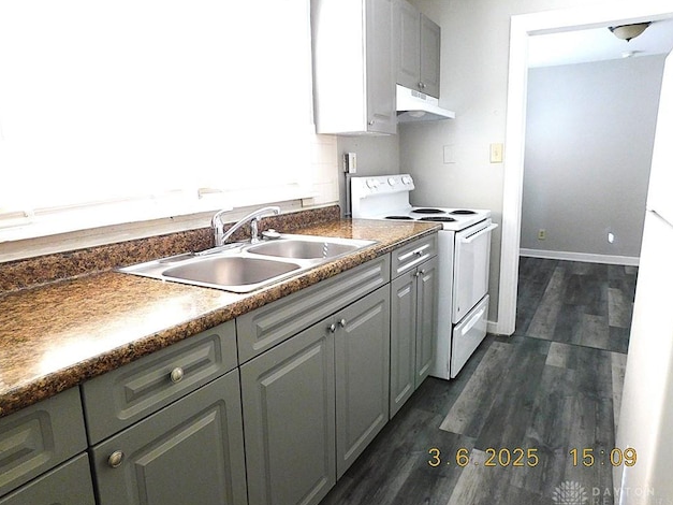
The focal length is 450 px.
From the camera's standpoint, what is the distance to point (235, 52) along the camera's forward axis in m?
1.92

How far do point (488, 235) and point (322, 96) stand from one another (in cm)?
140

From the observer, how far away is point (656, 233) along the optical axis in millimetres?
1325

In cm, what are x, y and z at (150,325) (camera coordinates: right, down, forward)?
(-39, 15, 93)

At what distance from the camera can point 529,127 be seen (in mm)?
5315

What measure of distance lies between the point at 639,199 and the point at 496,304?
2952 millimetres

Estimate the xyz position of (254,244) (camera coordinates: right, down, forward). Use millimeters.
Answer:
(-341, -33, 1866)

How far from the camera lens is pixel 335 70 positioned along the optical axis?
2252mm

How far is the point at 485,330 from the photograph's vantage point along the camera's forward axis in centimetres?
311

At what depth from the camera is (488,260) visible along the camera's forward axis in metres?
3.02

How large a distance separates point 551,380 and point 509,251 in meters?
0.88

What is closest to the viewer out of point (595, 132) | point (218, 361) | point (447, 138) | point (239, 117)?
point (218, 361)

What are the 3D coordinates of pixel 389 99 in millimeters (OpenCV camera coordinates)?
(285, -829, 2426)

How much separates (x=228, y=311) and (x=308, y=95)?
1577mm

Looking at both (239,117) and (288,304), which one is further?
(239,117)

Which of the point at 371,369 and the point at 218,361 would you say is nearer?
the point at 218,361

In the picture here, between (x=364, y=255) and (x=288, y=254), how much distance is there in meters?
0.48

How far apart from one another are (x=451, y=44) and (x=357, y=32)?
113 centimetres

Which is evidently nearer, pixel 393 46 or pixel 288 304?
pixel 288 304

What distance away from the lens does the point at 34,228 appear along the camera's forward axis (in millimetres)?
1250

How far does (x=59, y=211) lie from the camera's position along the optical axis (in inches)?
52.5

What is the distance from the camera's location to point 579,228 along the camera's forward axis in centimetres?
525

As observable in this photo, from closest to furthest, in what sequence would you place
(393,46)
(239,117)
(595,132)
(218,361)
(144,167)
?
(218,361) < (144,167) < (239,117) < (393,46) < (595,132)
